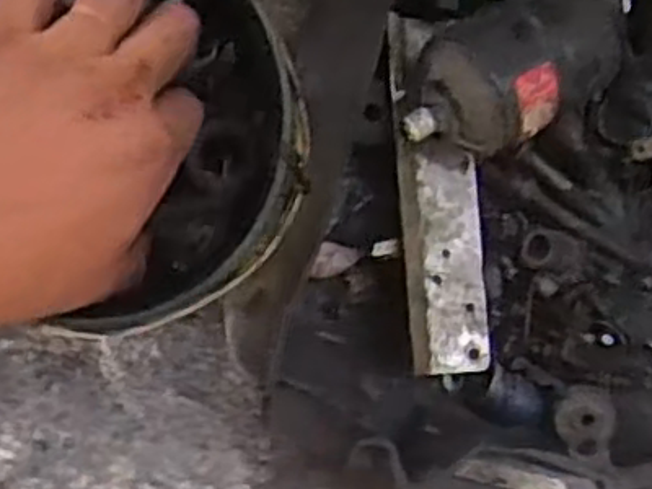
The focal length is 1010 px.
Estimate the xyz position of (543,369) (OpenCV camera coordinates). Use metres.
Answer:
(0.132, 0.076, 0.614)

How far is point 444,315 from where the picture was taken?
586 millimetres

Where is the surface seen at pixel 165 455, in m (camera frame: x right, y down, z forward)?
(-0.099, 0.130, 0.615)

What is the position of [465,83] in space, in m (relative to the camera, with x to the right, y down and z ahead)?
(0.073, -0.084, 0.538)

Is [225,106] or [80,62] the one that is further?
[225,106]

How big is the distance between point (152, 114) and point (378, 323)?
28.5 cm

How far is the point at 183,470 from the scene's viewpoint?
61.6 centimetres

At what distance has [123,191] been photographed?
0.367m

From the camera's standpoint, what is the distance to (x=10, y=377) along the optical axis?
0.600m

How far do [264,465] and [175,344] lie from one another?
3.73 inches

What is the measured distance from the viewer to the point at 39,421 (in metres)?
0.603

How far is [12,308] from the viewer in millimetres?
350

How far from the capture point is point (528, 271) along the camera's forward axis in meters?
0.608

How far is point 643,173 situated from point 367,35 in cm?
19.8

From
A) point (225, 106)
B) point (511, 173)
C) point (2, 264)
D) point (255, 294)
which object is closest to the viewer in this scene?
point (2, 264)

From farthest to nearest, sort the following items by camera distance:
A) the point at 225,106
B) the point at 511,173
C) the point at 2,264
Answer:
the point at 511,173 > the point at 225,106 > the point at 2,264

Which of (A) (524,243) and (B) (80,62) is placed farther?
(A) (524,243)

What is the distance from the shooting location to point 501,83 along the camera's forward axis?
53.1cm

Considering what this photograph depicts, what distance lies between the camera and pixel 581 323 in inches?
24.10

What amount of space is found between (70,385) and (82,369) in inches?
0.48

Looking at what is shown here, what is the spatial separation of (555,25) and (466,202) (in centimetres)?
11.4

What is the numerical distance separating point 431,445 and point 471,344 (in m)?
0.064

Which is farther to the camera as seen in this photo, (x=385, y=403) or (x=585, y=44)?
(x=385, y=403)
